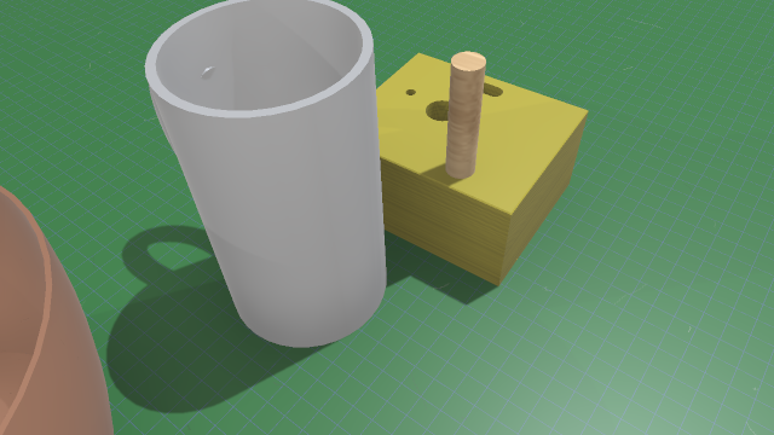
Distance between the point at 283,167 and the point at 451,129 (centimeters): 7.6
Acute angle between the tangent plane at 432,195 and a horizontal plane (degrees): 90
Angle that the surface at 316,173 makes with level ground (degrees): 90
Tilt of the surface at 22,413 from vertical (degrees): 2
